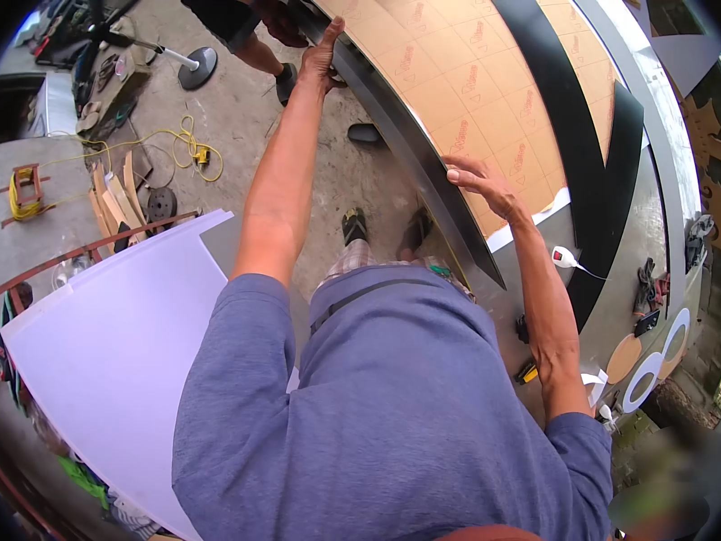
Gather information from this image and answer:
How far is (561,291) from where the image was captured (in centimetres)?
32.0

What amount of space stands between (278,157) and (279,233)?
0.102 metres

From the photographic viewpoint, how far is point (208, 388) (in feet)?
0.516

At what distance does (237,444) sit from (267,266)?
0.509ft

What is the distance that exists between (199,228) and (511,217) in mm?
1116

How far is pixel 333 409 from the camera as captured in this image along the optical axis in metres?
0.190

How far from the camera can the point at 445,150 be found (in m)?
0.496

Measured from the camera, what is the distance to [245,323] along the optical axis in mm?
200

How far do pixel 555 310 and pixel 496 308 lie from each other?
0.288 m

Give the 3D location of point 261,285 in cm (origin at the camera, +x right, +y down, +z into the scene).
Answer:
(-8.5, 1.3, 22.7)

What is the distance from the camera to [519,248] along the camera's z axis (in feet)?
1.242

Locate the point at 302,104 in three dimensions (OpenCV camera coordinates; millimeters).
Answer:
(-81, -233, 331)

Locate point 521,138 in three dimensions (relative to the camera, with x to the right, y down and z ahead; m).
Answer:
(0.343, -0.287, 0.472)

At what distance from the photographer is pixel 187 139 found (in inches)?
44.79

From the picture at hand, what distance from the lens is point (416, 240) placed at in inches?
49.96

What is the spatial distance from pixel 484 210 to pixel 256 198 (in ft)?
1.478

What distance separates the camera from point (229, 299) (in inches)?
8.55
